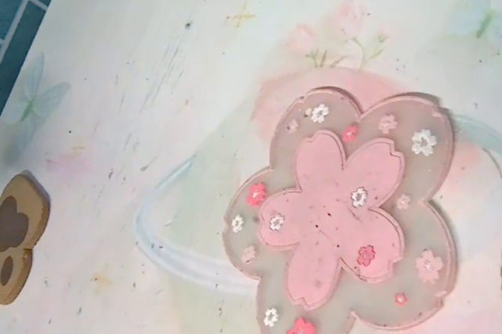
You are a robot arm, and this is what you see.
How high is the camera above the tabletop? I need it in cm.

The camera is at 25.5 cm.

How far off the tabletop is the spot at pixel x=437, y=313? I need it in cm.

It's 0.0 cm up.

